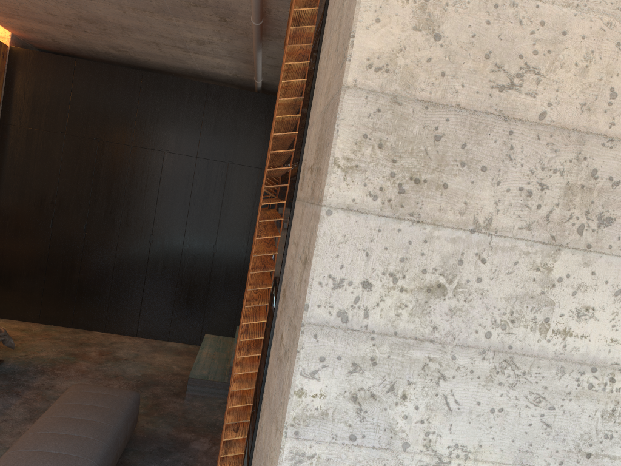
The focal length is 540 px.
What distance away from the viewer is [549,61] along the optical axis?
912 millimetres

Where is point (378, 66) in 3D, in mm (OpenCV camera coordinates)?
(112, -274, 887)

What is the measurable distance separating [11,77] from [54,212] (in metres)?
1.54

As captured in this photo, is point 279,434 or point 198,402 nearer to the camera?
point 279,434

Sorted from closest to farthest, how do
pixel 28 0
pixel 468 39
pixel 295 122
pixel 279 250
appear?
1. pixel 468 39
2. pixel 295 122
3. pixel 279 250
4. pixel 28 0

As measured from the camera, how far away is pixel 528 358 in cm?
95

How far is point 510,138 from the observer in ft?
3.01

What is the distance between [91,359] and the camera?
5.30m

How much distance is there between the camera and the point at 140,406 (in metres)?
4.42

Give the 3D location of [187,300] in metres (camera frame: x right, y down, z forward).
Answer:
(-1.44, 0.79, 6.27)

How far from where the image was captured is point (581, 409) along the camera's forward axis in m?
0.97

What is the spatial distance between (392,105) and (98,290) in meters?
5.94

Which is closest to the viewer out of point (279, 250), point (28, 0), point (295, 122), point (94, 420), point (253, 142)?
point (295, 122)

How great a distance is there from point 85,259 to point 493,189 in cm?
597

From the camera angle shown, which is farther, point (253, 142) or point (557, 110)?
point (253, 142)

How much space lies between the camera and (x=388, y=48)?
0.89 metres

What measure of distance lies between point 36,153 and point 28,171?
22 centimetres

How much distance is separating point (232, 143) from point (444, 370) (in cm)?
551

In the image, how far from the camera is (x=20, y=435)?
366cm

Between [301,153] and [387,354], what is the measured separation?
782 millimetres

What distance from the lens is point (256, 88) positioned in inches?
248

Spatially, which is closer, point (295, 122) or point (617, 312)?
point (617, 312)

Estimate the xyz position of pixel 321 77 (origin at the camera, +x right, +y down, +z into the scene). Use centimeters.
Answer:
(3, -40, 137)
